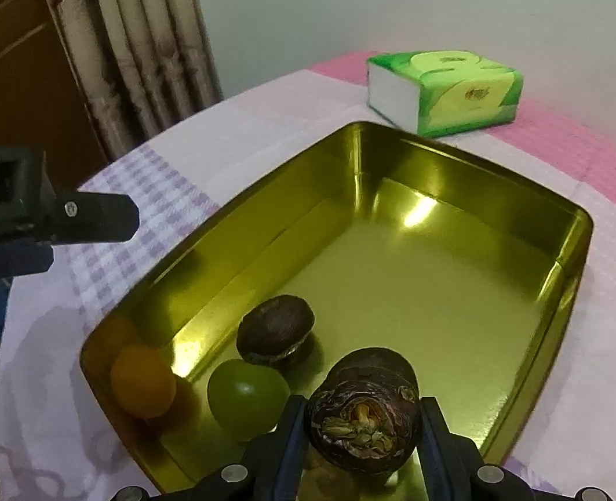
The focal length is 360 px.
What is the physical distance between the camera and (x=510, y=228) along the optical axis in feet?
0.672

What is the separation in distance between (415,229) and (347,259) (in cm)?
5.0

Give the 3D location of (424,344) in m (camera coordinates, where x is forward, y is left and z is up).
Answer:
(0.169, -0.059, -0.047)

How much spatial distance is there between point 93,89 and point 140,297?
978 mm

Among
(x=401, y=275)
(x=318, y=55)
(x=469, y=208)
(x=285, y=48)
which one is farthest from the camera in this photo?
(x=285, y=48)

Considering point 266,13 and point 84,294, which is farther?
point 266,13

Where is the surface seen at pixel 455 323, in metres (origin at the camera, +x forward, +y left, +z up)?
(0.173, -0.077, -0.037)

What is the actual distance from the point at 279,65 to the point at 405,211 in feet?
2.264

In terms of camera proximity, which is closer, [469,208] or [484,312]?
[484,312]

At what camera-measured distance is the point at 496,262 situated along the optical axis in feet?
0.644

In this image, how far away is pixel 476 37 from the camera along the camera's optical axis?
0.384m

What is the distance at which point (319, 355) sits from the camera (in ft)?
0.572

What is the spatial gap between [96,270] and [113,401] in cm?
14.7

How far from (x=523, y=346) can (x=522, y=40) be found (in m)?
0.395

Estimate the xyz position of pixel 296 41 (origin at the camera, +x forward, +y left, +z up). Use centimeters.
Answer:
(67.3, 3.9, 45.0)

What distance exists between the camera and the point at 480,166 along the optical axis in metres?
0.199

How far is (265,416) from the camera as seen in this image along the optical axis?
13.5cm

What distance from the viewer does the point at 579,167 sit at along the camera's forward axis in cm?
26.2

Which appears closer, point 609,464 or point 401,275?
point 609,464

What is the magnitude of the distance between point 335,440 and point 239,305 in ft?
0.401

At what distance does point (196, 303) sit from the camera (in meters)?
0.201

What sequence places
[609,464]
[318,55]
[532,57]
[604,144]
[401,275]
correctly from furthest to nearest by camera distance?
1. [318,55]
2. [532,57]
3. [604,144]
4. [401,275]
5. [609,464]

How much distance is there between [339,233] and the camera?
0.231 m
